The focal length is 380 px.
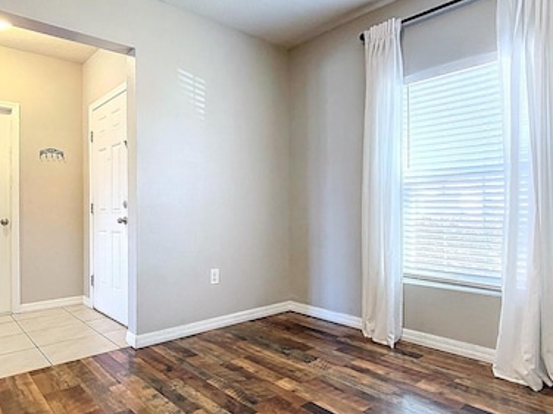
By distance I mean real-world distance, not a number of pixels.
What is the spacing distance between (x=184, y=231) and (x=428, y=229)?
1924 millimetres

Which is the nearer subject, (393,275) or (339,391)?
(339,391)

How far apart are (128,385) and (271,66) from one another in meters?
3.04

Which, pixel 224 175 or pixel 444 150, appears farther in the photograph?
pixel 224 175

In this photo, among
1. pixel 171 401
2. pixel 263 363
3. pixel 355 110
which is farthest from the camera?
pixel 355 110

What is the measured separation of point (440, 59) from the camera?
8.96ft

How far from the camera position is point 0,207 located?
3764mm

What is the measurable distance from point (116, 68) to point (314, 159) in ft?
6.86

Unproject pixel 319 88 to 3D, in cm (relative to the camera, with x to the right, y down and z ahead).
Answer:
(41, -113, 361)

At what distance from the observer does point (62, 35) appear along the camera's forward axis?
8.39ft

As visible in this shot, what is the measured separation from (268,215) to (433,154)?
5.38ft

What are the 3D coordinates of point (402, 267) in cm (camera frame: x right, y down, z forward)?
(95, 46, 291)

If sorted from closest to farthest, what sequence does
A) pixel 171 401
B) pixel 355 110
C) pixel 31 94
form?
pixel 171 401 < pixel 355 110 < pixel 31 94

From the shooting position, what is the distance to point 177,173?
10.2 feet

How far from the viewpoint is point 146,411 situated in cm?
192

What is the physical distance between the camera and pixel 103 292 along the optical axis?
12.3ft

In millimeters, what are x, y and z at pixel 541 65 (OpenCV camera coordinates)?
(1508, -810, 2187)

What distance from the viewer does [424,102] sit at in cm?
284

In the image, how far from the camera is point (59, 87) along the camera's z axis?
163 inches

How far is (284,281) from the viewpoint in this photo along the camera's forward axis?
390 cm

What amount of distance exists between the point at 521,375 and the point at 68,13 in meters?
3.58

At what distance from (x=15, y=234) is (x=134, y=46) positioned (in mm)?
2394

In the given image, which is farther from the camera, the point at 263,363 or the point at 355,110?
the point at 355,110
